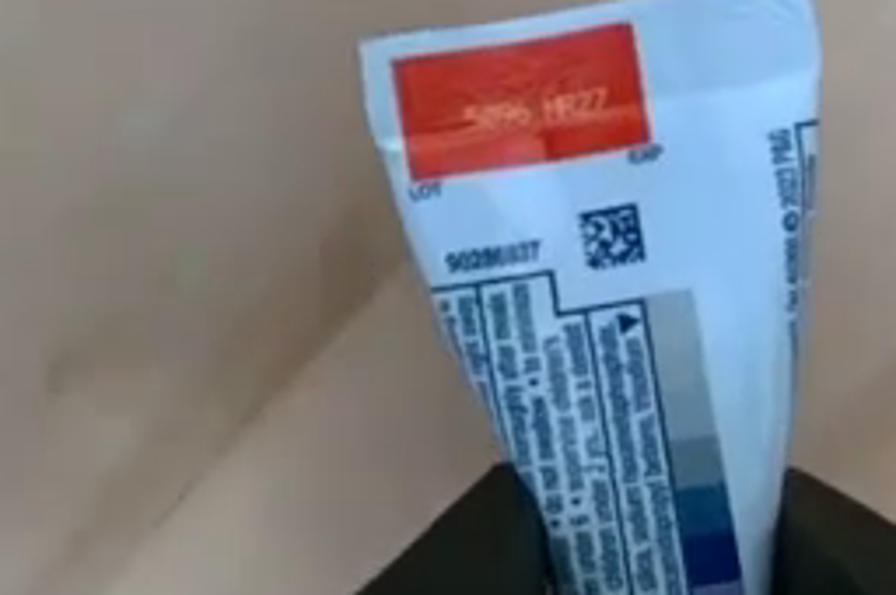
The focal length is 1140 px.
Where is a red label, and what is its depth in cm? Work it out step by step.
Location: (530, 103)
Opposite edges: (404, 121), (639, 84)
Span in pixels = sqrt((639 - 404)^2 + (121 - 84)^2) = 238 px
Actual span: about 1.8 cm
Distance = focal length * actual span / span in pixels = 1140 * 1.8 / 238 = 8.6 cm
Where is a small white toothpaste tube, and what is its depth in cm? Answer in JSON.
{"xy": [593, 131], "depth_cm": 8.7}
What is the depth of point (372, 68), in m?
0.087
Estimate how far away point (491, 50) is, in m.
0.087
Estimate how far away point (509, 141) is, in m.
0.087
